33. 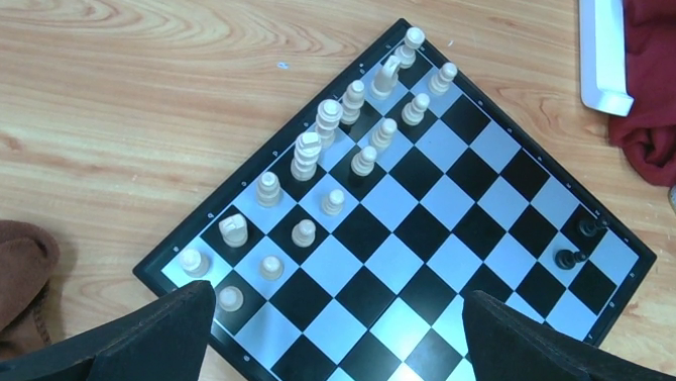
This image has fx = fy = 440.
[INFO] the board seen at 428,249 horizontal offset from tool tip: 0.063 m right
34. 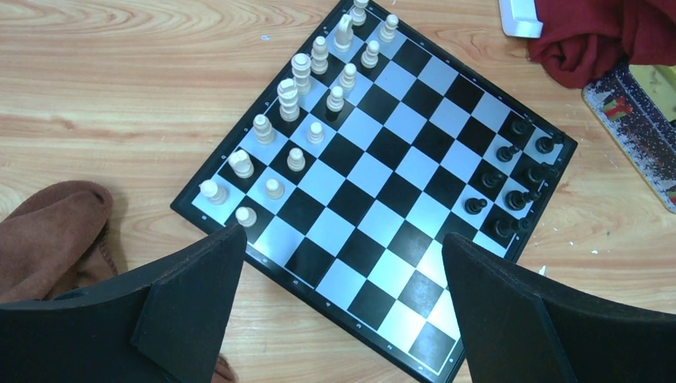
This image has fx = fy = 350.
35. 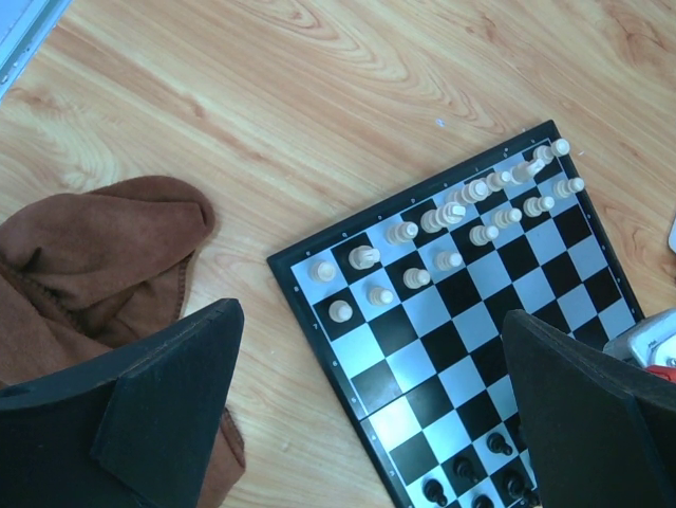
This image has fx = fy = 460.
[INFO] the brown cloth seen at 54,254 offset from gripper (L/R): 0.201 m left
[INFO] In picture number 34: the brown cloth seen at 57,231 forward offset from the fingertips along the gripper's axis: 0.058 m
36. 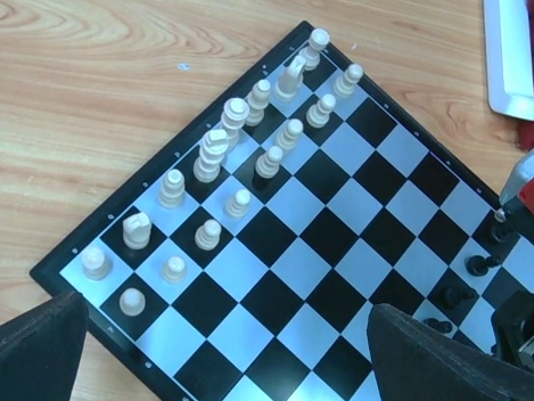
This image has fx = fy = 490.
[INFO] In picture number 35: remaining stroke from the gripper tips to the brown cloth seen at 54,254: 0.099 m
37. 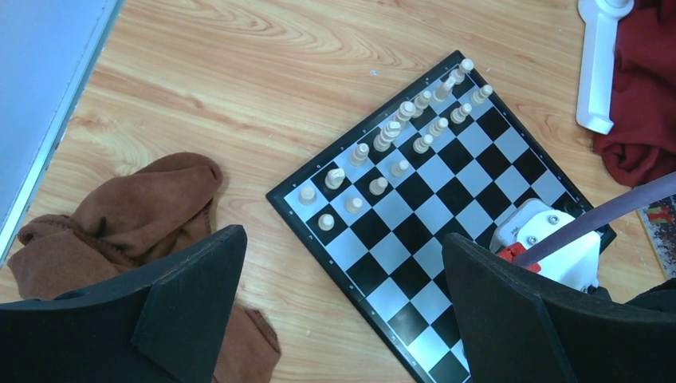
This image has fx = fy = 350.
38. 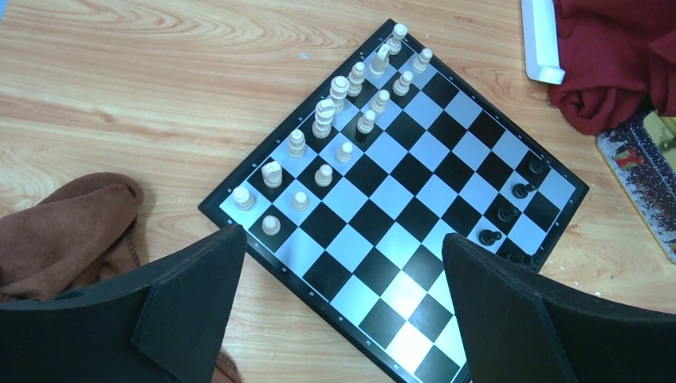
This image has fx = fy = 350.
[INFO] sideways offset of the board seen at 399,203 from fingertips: 0.051 m right
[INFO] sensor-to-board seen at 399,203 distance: 0.326 m
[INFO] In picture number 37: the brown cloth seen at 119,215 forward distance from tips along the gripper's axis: 0.095 m
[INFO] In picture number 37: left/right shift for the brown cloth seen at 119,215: 0.200 m left
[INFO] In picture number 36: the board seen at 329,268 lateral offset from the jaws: 0.069 m right
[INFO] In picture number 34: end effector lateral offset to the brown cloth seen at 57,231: 0.218 m left
